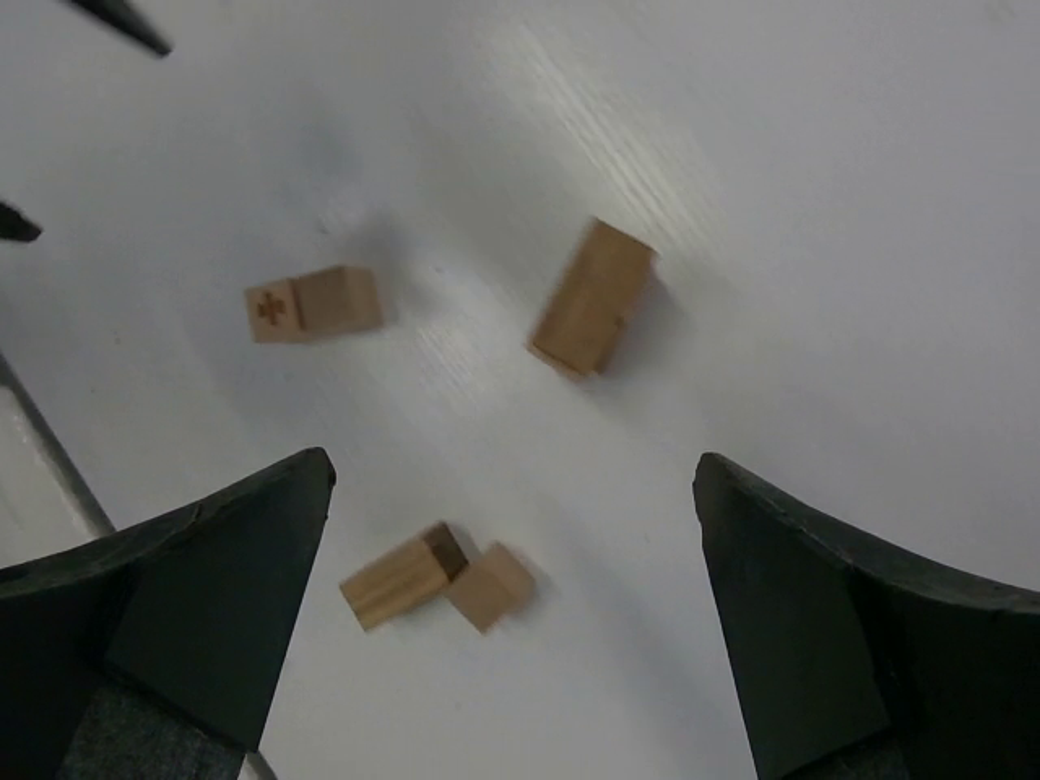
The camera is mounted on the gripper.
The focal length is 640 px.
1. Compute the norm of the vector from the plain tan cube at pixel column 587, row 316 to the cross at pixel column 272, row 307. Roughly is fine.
My estimate is 173 mm.
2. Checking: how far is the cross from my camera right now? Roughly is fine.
Roughly 338 mm.
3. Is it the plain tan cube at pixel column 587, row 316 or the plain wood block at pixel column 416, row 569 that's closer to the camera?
The plain tan cube.
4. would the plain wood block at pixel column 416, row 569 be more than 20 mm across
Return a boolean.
true
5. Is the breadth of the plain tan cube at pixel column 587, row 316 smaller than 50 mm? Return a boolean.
true
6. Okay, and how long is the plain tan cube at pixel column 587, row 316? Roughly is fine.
66 mm.
